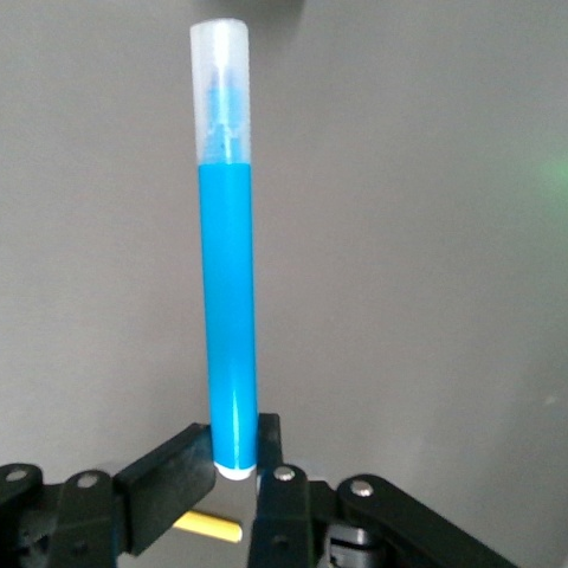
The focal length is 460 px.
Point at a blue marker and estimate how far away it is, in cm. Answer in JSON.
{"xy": [218, 40], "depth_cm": 11.8}
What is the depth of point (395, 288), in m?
0.48
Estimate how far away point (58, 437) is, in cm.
41.6
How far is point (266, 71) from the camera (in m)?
0.39
